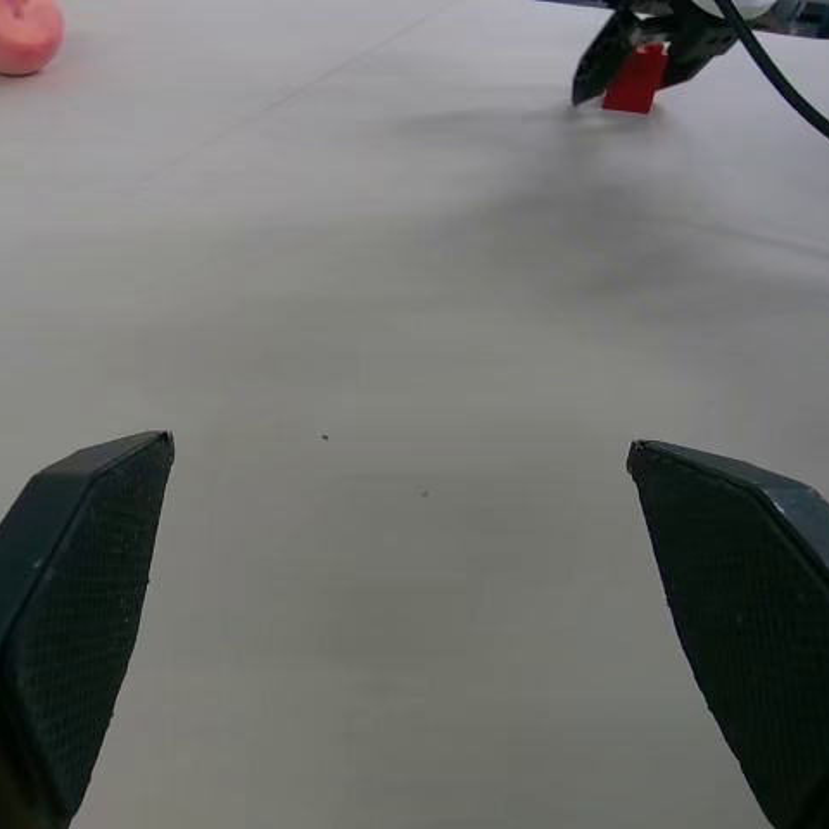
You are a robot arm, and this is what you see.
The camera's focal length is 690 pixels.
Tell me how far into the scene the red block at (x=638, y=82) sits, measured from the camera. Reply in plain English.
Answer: The camera is separated from the red block at (x=638, y=82) by 0.418 meters.
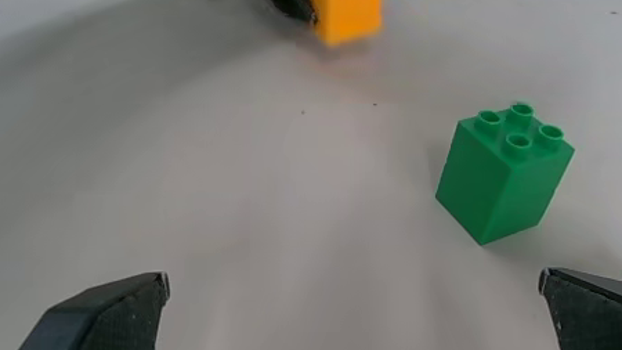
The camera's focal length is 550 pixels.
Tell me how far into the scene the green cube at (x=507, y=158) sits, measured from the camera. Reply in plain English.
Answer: The camera is separated from the green cube at (x=507, y=158) by 0.199 meters.
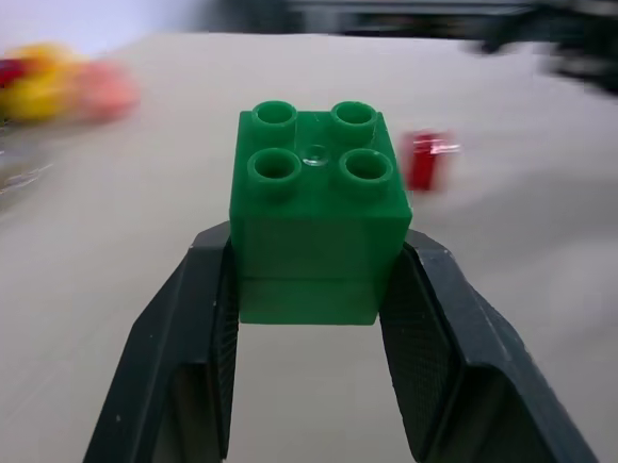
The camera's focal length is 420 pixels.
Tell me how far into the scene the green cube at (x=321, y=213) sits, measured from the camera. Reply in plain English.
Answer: The camera is separated from the green cube at (x=321, y=213) by 0.076 meters.
